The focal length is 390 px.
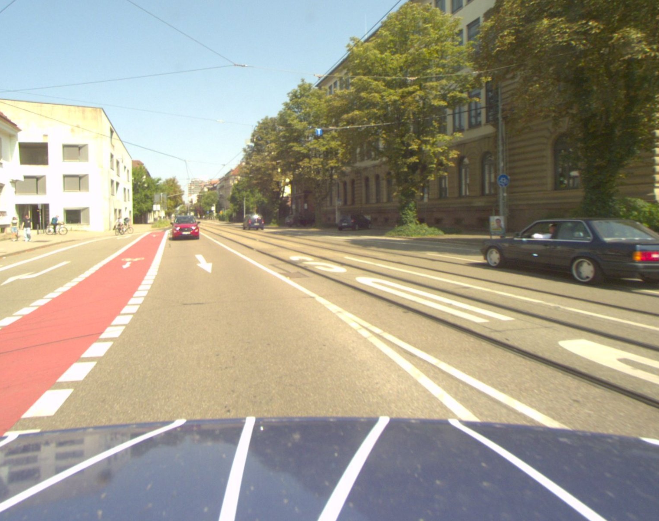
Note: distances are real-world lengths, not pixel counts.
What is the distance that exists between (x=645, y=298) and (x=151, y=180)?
247ft

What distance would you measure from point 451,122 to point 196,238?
20810 millimetres

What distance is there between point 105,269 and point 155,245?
976 cm

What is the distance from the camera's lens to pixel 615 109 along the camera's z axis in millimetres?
14183

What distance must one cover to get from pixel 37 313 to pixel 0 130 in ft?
77.9

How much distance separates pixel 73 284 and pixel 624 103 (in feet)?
57.1

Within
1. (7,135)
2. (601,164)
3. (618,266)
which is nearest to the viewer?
(618,266)

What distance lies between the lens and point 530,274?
1135cm

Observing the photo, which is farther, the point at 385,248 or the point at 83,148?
the point at 83,148

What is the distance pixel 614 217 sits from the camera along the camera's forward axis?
1645 cm

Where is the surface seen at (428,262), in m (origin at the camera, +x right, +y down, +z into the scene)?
(2.99, 0.00, 13.63)

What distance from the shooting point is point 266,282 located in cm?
952

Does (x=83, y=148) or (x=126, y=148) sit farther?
(x=126, y=148)

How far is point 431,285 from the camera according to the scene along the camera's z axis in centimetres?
947

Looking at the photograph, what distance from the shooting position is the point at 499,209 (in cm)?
2726

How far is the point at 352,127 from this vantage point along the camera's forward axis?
23302 mm

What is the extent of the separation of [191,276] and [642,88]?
14504 mm

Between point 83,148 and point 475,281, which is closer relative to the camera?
point 475,281

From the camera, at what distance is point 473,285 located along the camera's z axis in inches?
374

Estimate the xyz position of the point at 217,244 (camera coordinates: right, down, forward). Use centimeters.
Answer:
(-624, -84, 2097)

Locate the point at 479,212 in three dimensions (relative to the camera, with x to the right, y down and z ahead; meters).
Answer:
(9.78, -3.43, 29.35)

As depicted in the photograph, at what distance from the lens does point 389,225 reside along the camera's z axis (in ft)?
130

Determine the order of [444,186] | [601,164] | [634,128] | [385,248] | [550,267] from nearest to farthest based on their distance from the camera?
[550,267] → [634,128] → [601,164] → [385,248] → [444,186]
